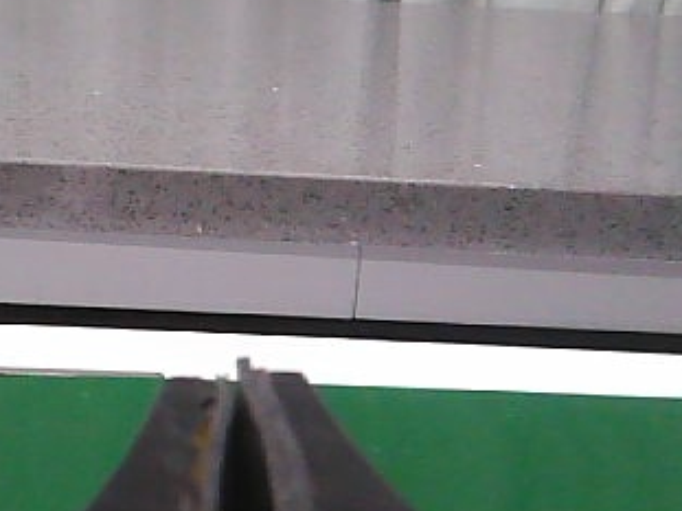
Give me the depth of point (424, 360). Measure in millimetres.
~595 mm.
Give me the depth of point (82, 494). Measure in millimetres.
~337 mm.
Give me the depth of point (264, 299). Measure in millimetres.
~605 mm.
